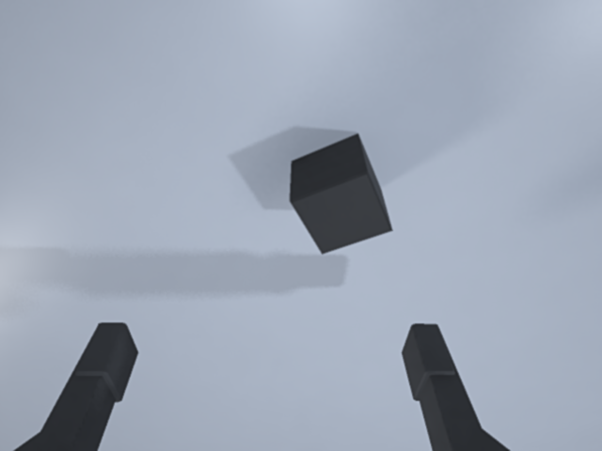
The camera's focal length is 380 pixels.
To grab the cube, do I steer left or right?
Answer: right
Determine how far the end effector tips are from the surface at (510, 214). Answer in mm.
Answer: approx. 98 millimetres
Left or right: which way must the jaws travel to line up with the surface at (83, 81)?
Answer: left
